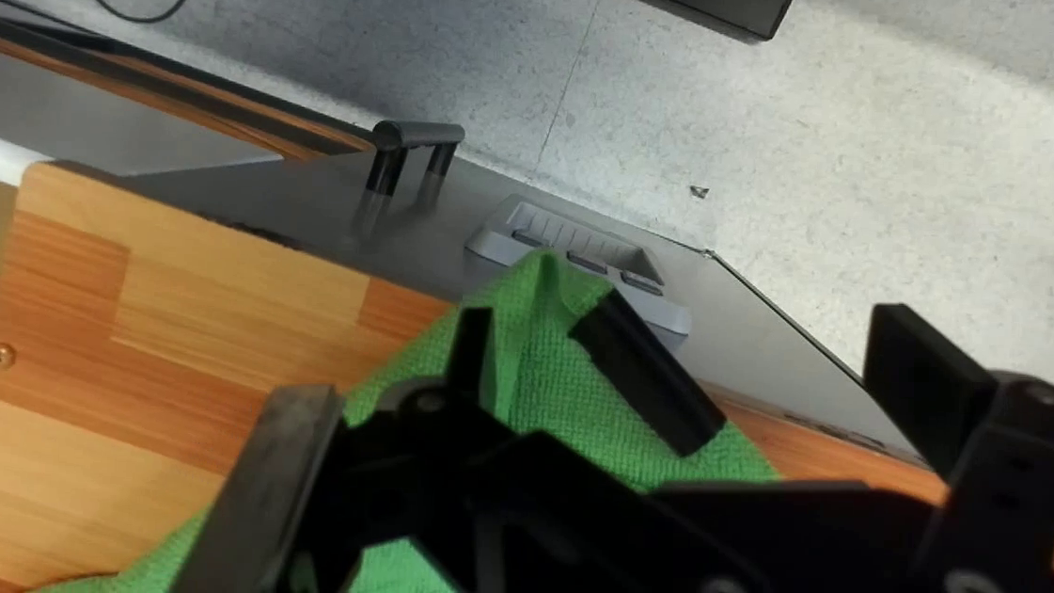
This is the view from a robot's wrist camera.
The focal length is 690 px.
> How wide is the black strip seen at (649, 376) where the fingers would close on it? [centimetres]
Approximately 1.8 cm
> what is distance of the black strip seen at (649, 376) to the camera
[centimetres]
Approximately 19.2 cm
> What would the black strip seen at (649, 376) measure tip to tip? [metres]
Approximately 0.049 m
